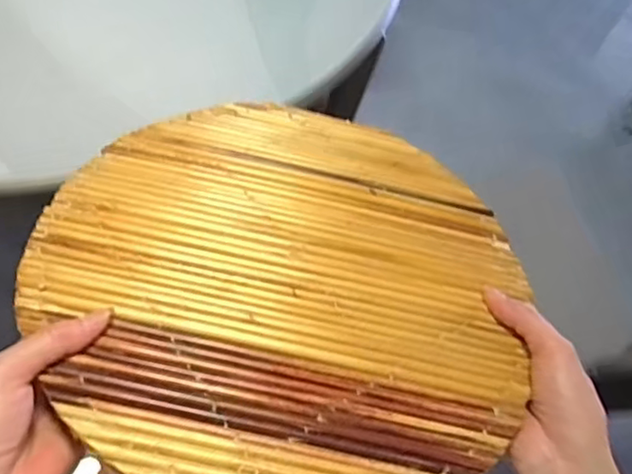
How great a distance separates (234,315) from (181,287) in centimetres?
3.6

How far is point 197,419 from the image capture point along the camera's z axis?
1.077 feet

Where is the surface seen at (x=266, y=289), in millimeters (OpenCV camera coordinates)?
(-31, 32, 393)

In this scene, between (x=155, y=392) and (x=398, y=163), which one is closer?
(x=155, y=392)

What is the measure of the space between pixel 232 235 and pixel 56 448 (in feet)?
0.521

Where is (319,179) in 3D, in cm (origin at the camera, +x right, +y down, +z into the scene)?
(0.2, -4.4, 46.6)

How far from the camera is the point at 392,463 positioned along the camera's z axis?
1.100 ft

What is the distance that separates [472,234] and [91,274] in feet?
0.869

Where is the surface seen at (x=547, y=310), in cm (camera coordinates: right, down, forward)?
(88.9, 27.2, 247.3)

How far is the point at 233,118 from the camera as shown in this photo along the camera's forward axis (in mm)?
491

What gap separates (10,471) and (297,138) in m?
0.295

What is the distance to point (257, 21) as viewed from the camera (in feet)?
2.711

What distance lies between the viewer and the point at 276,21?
834 millimetres

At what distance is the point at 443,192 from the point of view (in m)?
0.483

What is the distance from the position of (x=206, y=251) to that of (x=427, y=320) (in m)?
0.146

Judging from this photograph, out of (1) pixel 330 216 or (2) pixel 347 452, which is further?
(1) pixel 330 216

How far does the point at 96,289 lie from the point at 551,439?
26.9 centimetres

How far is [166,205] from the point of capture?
0.418m

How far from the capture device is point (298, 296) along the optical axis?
15.51 inches

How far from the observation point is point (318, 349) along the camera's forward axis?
1.212ft

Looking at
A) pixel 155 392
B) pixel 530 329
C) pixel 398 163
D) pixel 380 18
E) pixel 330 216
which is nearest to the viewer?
pixel 155 392

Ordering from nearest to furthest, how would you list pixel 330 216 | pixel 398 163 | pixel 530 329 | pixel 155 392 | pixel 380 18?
pixel 155 392 → pixel 530 329 → pixel 330 216 → pixel 398 163 → pixel 380 18

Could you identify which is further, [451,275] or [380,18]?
[380,18]
